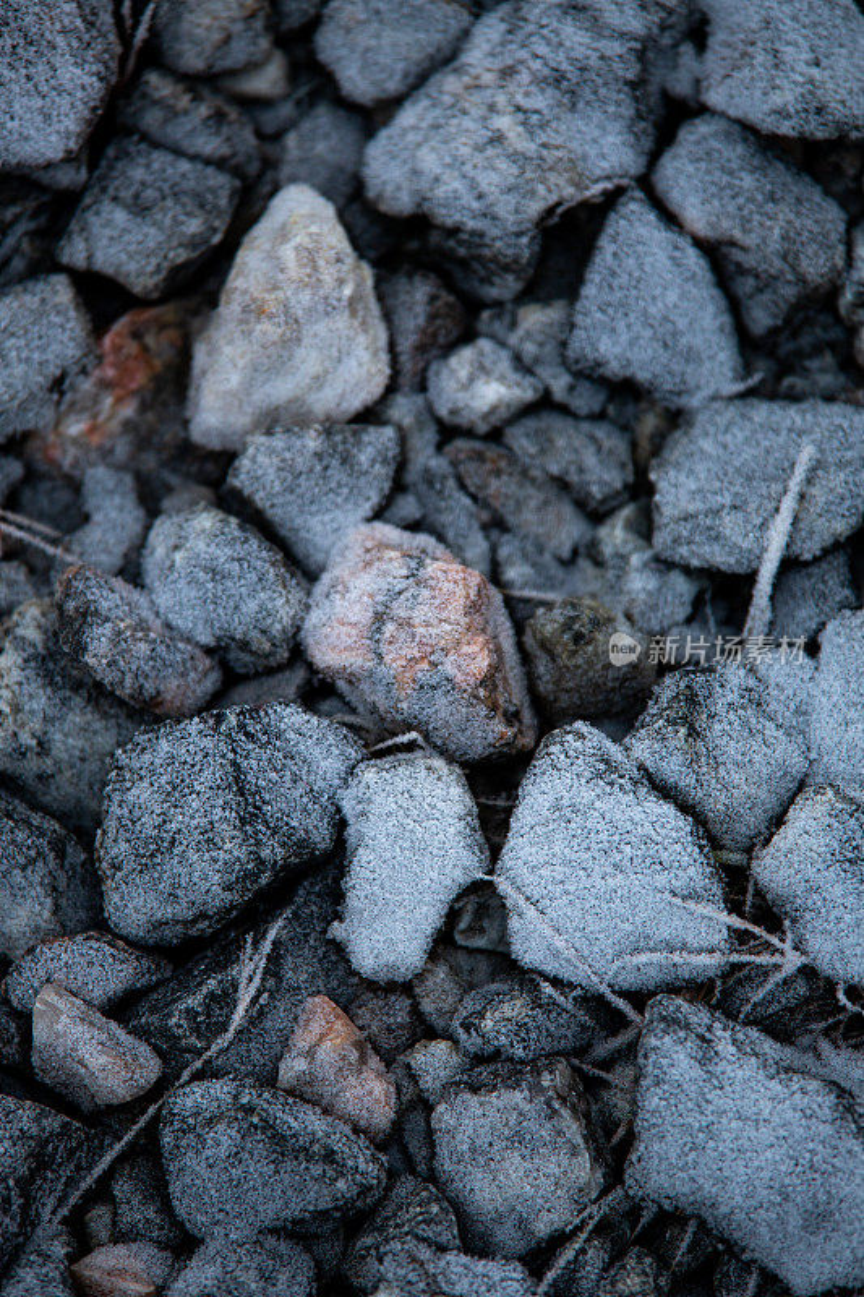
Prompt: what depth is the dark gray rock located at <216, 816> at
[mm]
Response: 301 millimeters.

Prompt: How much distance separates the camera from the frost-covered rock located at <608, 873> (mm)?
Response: 297 millimeters.

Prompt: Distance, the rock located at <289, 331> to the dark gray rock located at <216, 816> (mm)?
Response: 117 millimeters.

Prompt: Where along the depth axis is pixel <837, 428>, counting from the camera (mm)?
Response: 328 millimeters.

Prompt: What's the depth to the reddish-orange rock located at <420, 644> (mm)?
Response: 311 millimeters.

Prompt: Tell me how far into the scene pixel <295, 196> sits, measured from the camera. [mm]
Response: 342 millimeters.

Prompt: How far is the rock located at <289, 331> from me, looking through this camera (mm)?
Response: 332 millimeters.

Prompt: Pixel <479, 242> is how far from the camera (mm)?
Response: 338 millimeters.

